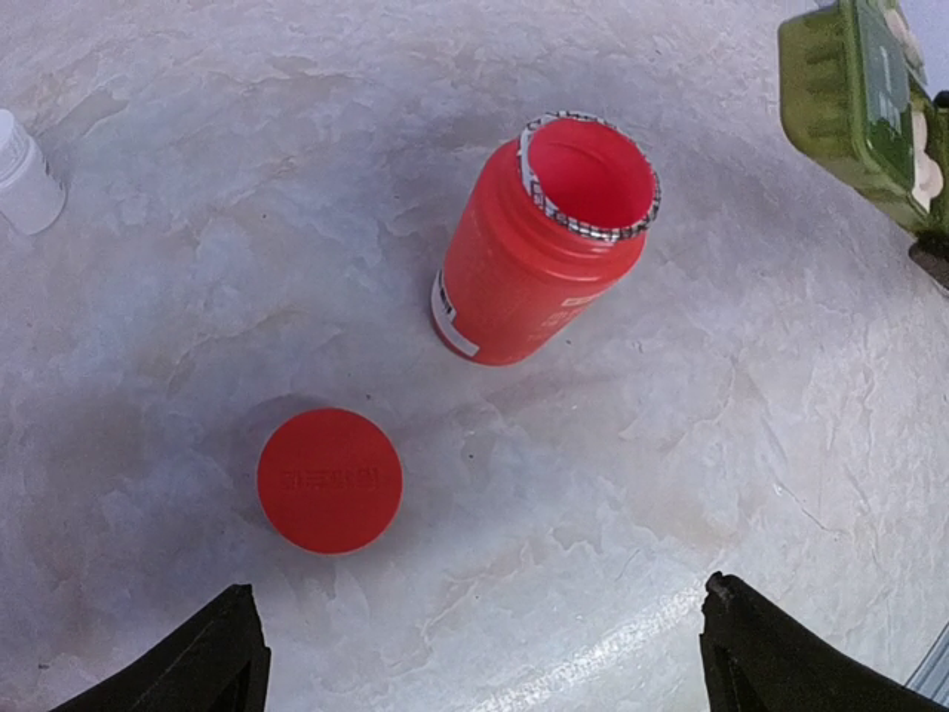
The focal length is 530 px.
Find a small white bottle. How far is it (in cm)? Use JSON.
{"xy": [31, 193], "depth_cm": 16.1}
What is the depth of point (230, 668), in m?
0.079
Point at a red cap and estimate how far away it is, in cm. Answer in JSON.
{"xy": [328, 470], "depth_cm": 17.2}
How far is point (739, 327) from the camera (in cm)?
26.0
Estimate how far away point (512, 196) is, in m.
0.133
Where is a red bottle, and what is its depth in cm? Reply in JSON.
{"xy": [561, 208], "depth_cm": 13.2}
